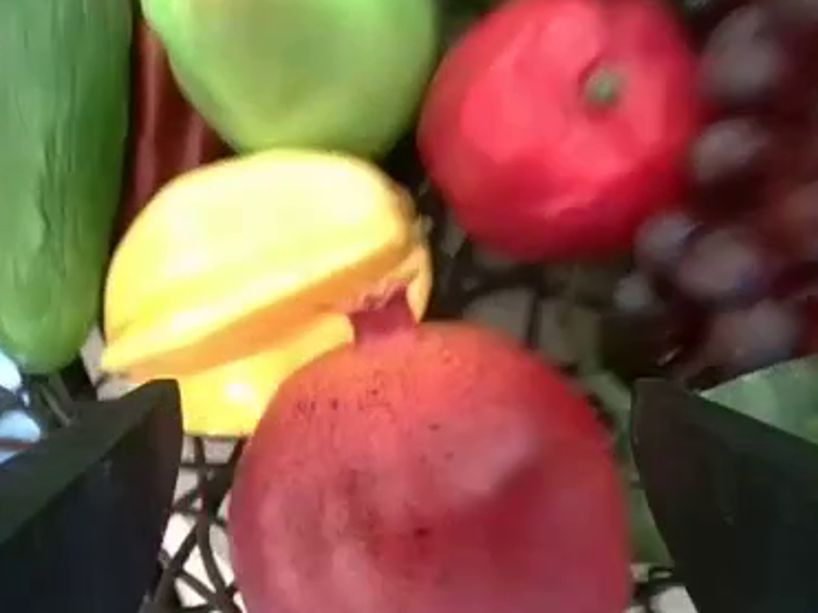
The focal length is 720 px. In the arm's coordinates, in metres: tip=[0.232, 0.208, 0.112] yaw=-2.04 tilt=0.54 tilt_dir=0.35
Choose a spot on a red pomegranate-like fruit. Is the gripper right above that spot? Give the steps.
Red pomegranate-like fruit: at (428, 497)
Going straight down, the gripper lands at: (428, 398)
Offset right in the image ~ 0.002 m
Offset up in the image ~ -0.015 m
Image right, in the arm's axes = (cos(yaw), sin(yaw)) = (cos(-2.04), sin(-2.04)) = (-0.452, -0.892)
Image up, in the arm's axes = (-sin(yaw), cos(yaw)) = (0.892, -0.452)
Move = offset right * image right + offset up * image up = 0.002 * (-0.452, -0.892) + (-0.015) * (0.892, -0.452) = (-0.014, 0.005) m
Target = tip + move = (0.232, 0.208) + (-0.014, 0.005) = (0.218, 0.213) m
Distance to move = sqrt((-0.014)**2 + 0.005**2) = 0.015 m
Lined up (within 0.02 m)? 0.015 < 0.02, so yes
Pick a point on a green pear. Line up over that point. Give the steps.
Green pear: at (294, 23)
Going straight down, the gripper lands at: (428, 398)
Offset right in the image ~ -0.042 m
Offset up in the image ~ 0.078 m
Image right, in the arm's axes = (cos(yaw), sin(yaw)) = (cos(-2.04), sin(-2.04)) = (-0.452, -0.892)
Image up, in the arm's axes = (-sin(yaw), cos(yaw)) = (0.892, -0.452)
Move = offset right * image right + offset up * image up = -0.042 * (-0.452, -0.892) + 0.078 * (0.892, -0.452) = (0.089, 0.002) m
Target = tip + move = (0.232, 0.208) + (0.089, 0.002) = (0.321, 0.210) m
Distance to move = sqrt(0.089**2 + 0.002**2) = 0.089 m
Already lined up (within 0.02 m)? 0.089 >= 0.02, so no
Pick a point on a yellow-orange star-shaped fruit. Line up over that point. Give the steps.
Yellow-orange star-shaped fruit: at (250, 267)
Going straight down, the gripper lands at: (428, 398)
Offset right in the image ~ -0.052 m
Offset up in the image ~ 0.022 m
Image right, in the arm's axes = (cos(yaw), sin(yaw)) = (cos(-2.04), sin(-2.04)) = (-0.452, -0.892)
Image up, in the arm's axes = (-sin(yaw), cos(yaw)) = (0.892, -0.452)
Move = offset right * image right + offset up * image up = -0.052 * (-0.452, -0.892) + 0.022 * (0.892, -0.452) = (0.043, 0.036) m
Target = tip + move = (0.232, 0.208) + (0.043, 0.036) = (0.275, 0.244) m
Distance to move = sqrt(0.043**2 + 0.036**2) = 0.056 m
Already lined up (within 0.02 m)? 0.056 >= 0.02, so no
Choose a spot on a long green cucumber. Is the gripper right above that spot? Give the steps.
Long green cucumber: at (51, 111)
Going straight down, the gripper lands at: (428, 398)
Offset right in the image ~ -0.113 m
Offset up in the image ~ 0.064 m
Image right, in the arm's axes = (cos(yaw), sin(yaw)) = (cos(-2.04), sin(-2.04)) = (-0.452, -0.892)
Image up, in the arm's axes = (-sin(yaw), cos(yaw)) = (0.892, -0.452)
Move = offset right * image right + offset up * image up = -0.113 * (-0.452, -0.892) + 0.064 * (0.892, -0.452) = (0.108, 0.072) m
Target = tip + move = (0.232, 0.208) + (0.108, 0.072) = (0.340, 0.280) m
Distance to move = sqrt(0.108**2 + 0.072**2) = 0.130 m
Lined up (within 0.02 m)? 0.130 >= 0.02, so no
